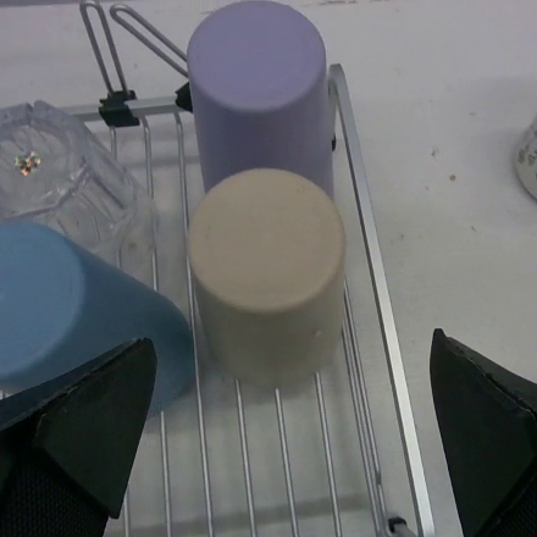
- Trading the positions of the beige tumbler @ column 267, row 275 and the blue tumbler @ column 32, row 311, which of them, the blue tumbler @ column 32, row 311 or the beige tumbler @ column 267, row 275, moves to the right?
- The blue tumbler
- Would a person facing the camera see the blue tumbler @ column 32, row 311 to the left of the lilac tumbler @ column 258, row 86?
- No
- Is the dish rack @ column 403, row 427 closer to the image's left edge than to its right edge?
- No
- To crop the beige tumbler @ column 267, row 275 out of the photo while keeping the lilac tumbler @ column 258, row 86, which edge should you trim from: top or bottom?
- Bottom
